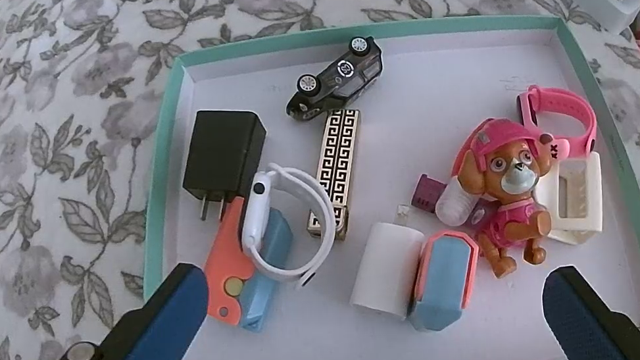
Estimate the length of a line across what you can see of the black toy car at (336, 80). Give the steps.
Real size ≈ 7.2 cm
Opposite edges: (289, 115), (379, 49)
Size in pixels = sqrt((379 - 289)^2 + (115 - 49)^2) = 112 px
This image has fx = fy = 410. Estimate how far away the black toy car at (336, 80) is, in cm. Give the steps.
Depth = focal length * real size / size in pixels = 410 * 7.2 / 112 = 26.4 cm
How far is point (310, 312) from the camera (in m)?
0.211
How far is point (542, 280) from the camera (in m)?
0.214
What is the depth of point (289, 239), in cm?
22.3
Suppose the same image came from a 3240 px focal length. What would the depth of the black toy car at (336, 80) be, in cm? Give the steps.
Depth = focal length * real size / size in pixels = 3240 * 7.2 / 112 = 208.3 cm
